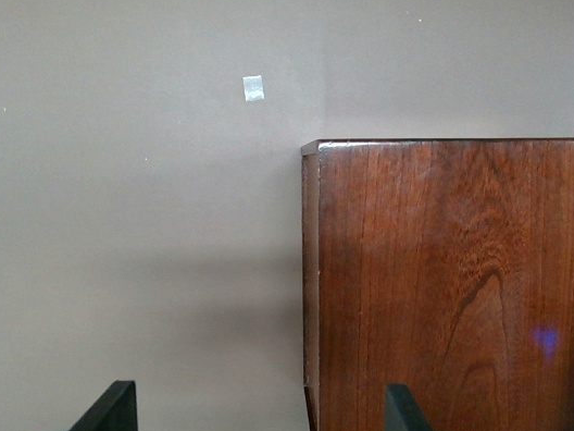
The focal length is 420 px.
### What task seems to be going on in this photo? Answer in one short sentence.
No clear task is visible, as the open gripper is holding nothing in view.

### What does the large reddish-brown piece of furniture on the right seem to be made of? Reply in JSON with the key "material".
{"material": "wood"}

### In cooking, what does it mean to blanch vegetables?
Boil them briefly, then cool them quickly

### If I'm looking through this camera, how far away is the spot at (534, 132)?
around 57 centimetres

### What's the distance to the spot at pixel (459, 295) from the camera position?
around 37 centimetres

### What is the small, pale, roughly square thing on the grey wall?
A piece of tape or a sticker

